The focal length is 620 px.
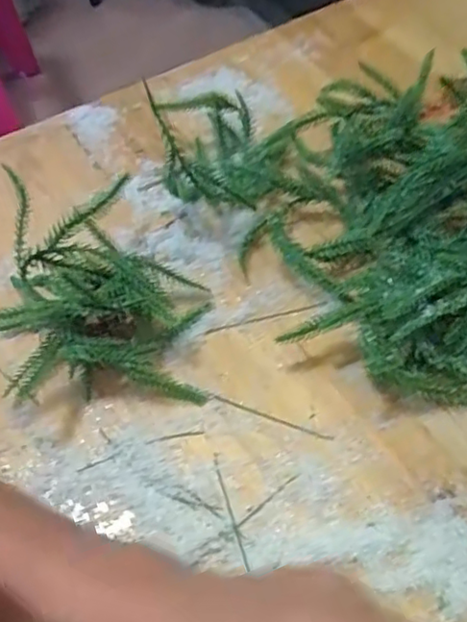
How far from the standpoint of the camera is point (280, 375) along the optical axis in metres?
0.379

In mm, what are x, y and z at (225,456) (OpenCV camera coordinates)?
(-5, 83, 348)

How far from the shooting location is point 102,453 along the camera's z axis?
1.155 ft

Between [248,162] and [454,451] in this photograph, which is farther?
[248,162]

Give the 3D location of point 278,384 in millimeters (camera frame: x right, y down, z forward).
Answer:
(28, 45, 377)

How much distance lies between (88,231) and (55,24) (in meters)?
2.105

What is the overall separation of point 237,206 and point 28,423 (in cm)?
21.3

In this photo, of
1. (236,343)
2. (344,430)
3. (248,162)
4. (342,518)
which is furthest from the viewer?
(248,162)

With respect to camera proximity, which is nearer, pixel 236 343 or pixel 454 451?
pixel 454 451

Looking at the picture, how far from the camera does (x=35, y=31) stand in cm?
225.1

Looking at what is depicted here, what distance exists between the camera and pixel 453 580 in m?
0.297

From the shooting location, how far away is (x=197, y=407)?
367 millimetres

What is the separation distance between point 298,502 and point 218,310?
5.51 inches

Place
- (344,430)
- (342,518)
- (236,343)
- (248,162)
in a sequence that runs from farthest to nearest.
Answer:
1. (248,162)
2. (236,343)
3. (344,430)
4. (342,518)

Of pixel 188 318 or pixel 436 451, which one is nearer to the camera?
pixel 436 451

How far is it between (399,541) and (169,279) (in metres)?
0.213

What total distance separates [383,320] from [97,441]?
181 millimetres

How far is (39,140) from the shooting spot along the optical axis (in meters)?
0.512

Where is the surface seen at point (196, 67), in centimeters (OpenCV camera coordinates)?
(-3.1, -21.0, 56.4)

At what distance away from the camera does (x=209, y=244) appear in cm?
44.1

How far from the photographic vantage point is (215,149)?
50.5 cm

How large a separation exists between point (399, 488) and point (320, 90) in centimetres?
34.7

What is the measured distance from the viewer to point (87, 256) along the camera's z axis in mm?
392
